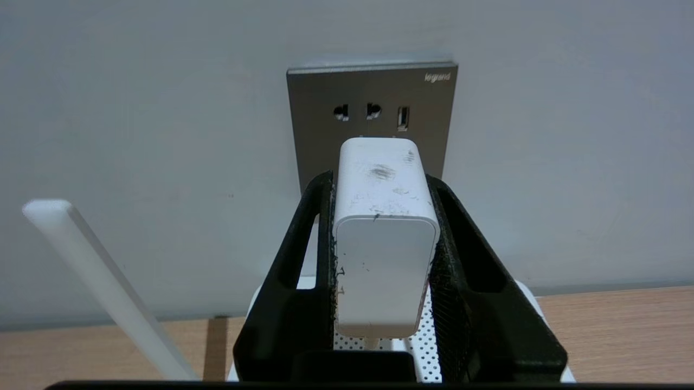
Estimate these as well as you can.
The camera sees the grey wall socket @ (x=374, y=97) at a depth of 178 mm.
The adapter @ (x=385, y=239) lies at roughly 97 mm from the camera.
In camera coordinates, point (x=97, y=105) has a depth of 184 mm.
